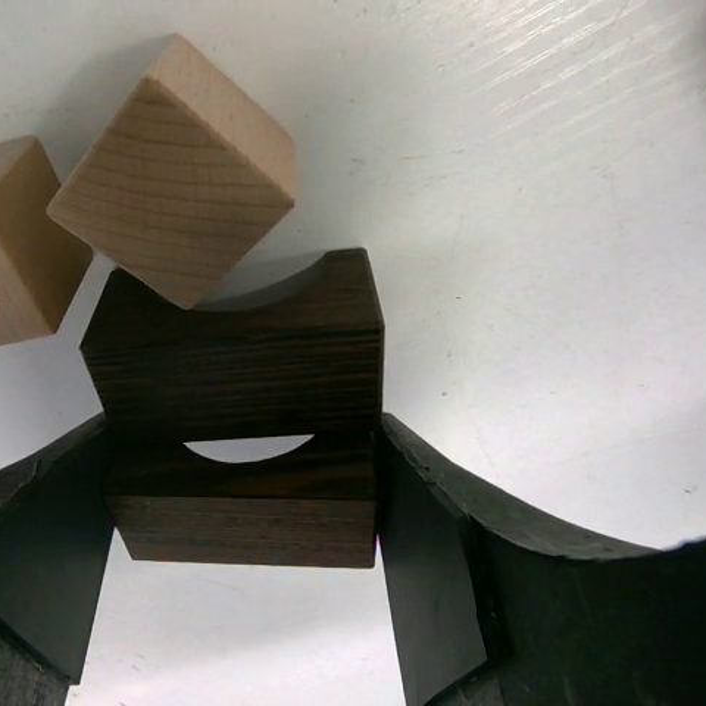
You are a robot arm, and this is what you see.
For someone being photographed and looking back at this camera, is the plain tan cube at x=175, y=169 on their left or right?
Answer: right
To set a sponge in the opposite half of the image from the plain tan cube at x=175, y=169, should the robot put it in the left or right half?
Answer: right
